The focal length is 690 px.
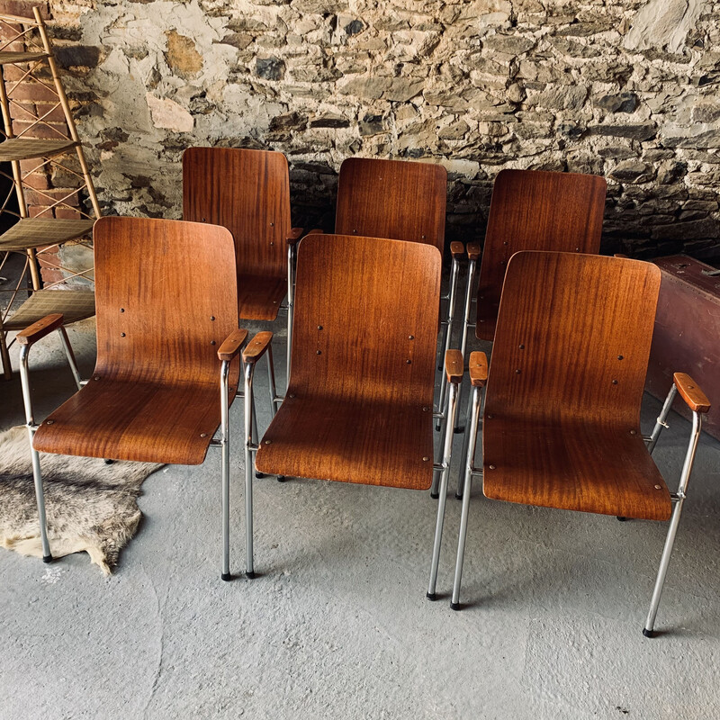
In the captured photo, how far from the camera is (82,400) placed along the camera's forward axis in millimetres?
2098

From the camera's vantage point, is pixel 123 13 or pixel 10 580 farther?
pixel 123 13

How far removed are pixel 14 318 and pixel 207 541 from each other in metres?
1.42

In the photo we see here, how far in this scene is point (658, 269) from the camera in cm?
200

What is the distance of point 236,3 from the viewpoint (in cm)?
297

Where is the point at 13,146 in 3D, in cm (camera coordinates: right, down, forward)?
(-140, -86, 278)

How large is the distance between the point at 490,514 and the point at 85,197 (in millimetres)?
2476

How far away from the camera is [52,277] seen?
3.62 metres

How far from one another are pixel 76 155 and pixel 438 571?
2558mm

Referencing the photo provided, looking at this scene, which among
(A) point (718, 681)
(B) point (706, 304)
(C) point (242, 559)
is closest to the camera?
(A) point (718, 681)

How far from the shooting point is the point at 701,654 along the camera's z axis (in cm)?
186

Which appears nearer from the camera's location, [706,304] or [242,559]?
[242,559]

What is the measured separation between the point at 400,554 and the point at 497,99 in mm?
2079

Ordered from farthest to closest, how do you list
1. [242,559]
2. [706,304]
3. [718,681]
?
[706,304], [242,559], [718,681]

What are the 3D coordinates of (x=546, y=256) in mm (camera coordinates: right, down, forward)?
(546, -301, 2016)

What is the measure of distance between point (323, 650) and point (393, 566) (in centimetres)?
37

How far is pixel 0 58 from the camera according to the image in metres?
2.60

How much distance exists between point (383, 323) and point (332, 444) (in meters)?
0.43

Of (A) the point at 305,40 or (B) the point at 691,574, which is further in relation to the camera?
(A) the point at 305,40

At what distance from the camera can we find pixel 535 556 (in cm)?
217

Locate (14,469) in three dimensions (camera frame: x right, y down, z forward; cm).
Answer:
(-122, 39, 244)

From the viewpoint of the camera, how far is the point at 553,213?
2848mm

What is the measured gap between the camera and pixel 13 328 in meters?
2.84
